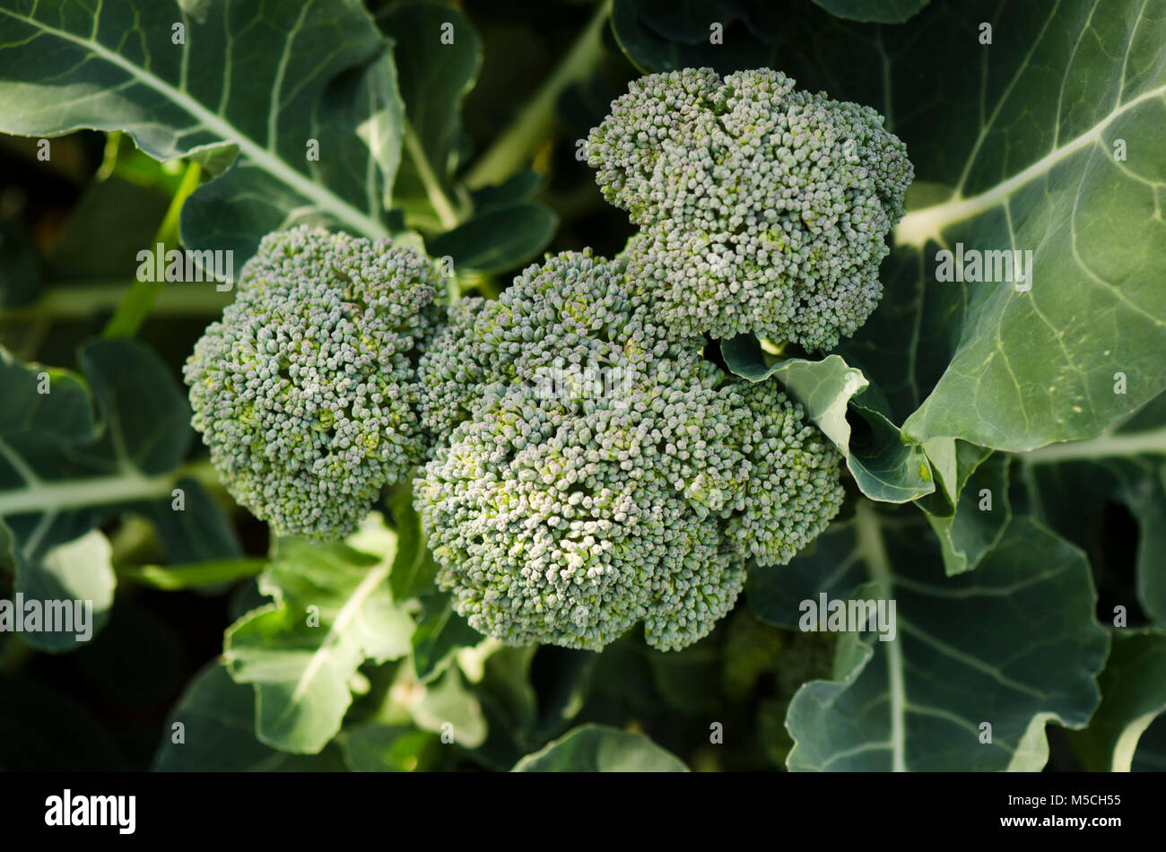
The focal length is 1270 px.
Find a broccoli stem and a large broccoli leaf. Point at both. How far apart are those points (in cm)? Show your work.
Broccoli stem: at (152, 288), depth ≈ 40.3 cm
Large broccoli leaf: at (941, 649), depth ≈ 34.5 cm
Gap across the image ≈ 25.7 cm
Depth gap = 40.3 - 34.5 = 5.8 cm
Straight-line distance = sqrt(gap across the image^2 + depth gap^2) = sqrt(25.7^2 + 5.8^2) = 26.3 cm
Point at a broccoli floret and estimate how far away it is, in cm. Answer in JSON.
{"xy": [601, 465], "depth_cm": 28.5}
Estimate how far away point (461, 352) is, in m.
0.302
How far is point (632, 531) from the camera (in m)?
0.288
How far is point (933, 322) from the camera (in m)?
0.320
